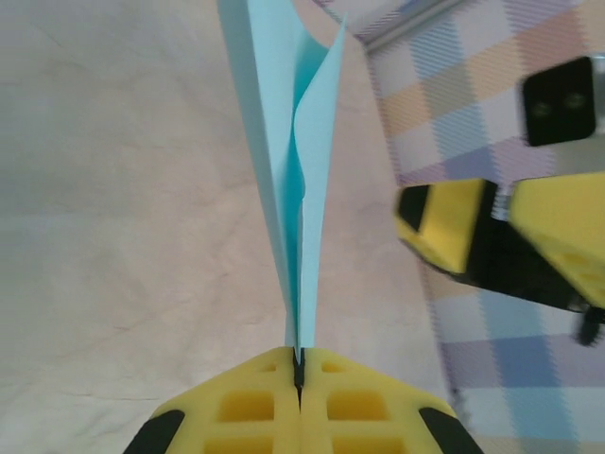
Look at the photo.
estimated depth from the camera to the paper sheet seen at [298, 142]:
88 millimetres
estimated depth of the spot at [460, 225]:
208 millimetres
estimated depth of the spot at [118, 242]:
243 millimetres
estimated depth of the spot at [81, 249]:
223 millimetres
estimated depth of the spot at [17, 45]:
222 millimetres
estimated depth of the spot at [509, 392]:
667 millimetres
